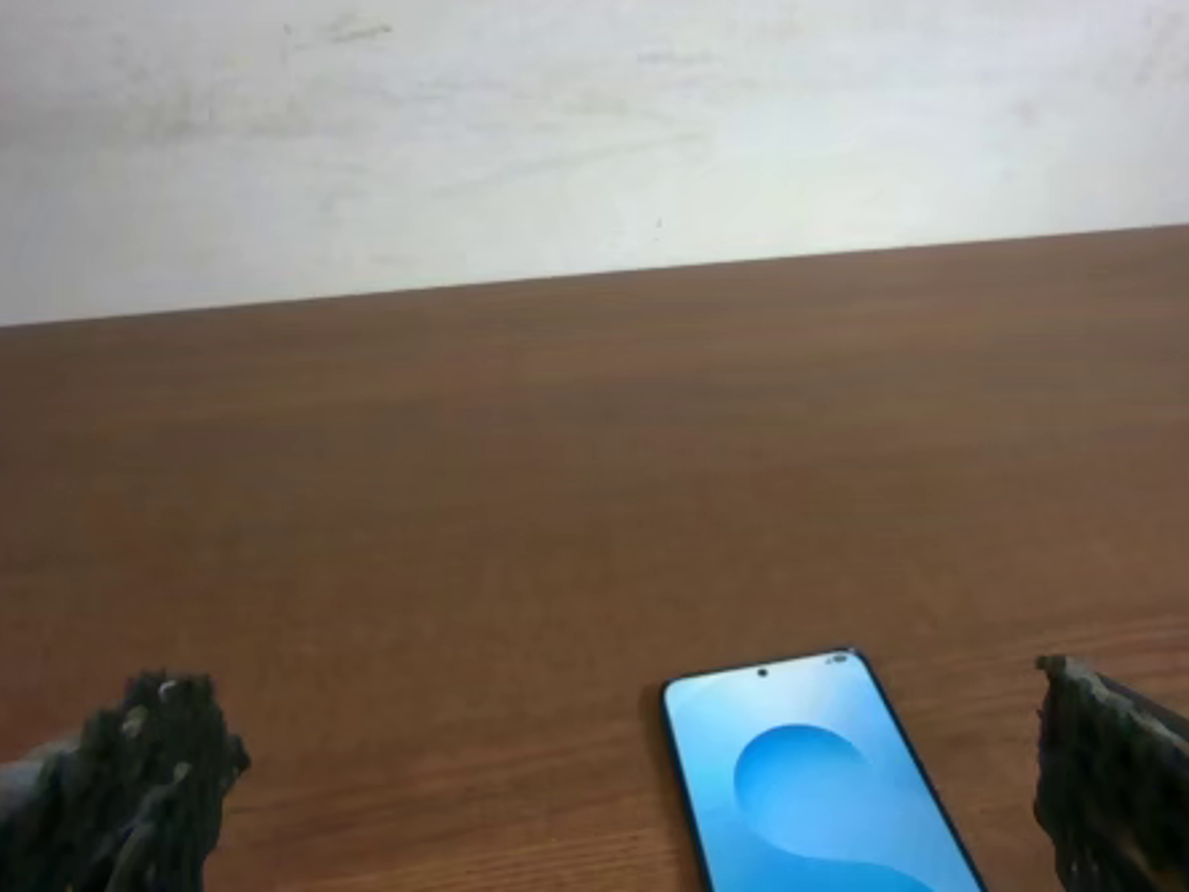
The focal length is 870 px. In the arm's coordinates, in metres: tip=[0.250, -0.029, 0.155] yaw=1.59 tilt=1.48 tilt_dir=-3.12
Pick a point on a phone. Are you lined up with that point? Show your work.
Phone: at (823, 783)
Going straight down, the gripper lands: below the image
Offset right in the image: about 0.057 m
Offset up in the image: about 0.110 m
Image right, in the arm's axes = (cos(yaw), sin(yaw)) = (cos(1.59), sin(1.59)) = (-0.019, 1.000)
Image up, in the arm's axes = (-sin(yaw), cos(yaw)) = (-1.000, -0.019)
Move = offset right * image right + offset up * image up = 0.057 * (-0.019, 1.000) + 0.110 * (-1.000, -0.019) = (-0.111, 0.055) m
Target = tip + move = (0.250, -0.029) + (-0.111, 0.055) = (0.139, 0.026) m
Length of the move = sqrt((-0.111)^2 + 0.055^2) = 0.124 m
Lined up (within 0.02 m)? 0.124 >= 0.02, so no
